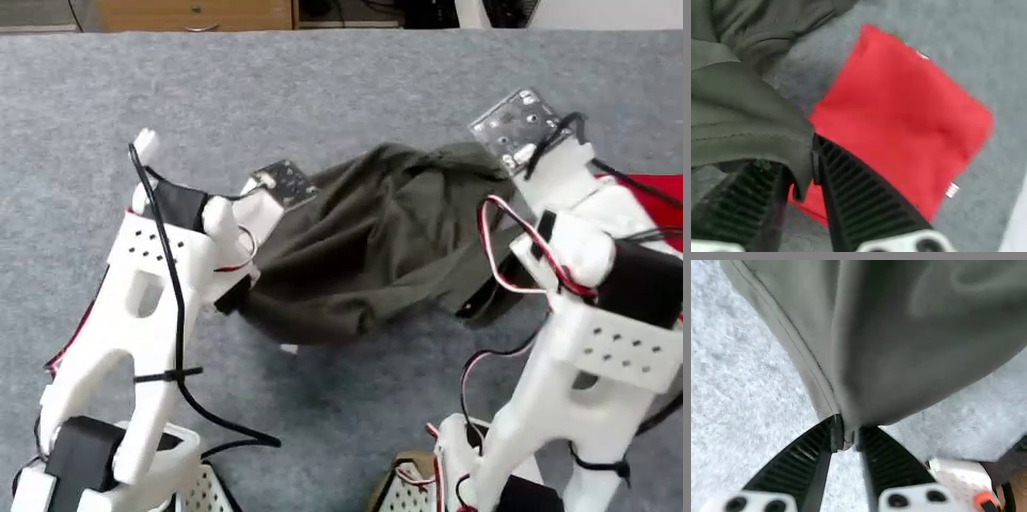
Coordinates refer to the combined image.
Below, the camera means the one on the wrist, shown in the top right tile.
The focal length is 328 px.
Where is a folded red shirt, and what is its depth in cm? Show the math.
Location: (900, 119)
Endpoints: (841, 71), (965, 168)
Apparent span = √((965 − 841)² + (168 − 71)²) = 157 px
Physical span ≈ 14.5 cm
Distance from the camera = focal length × physical span ÷ apparent span = 328 × 14.5 ÷ 157 = 30.3 cm
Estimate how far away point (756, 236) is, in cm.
8.4
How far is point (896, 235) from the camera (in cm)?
8.3
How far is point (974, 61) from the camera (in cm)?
43.6
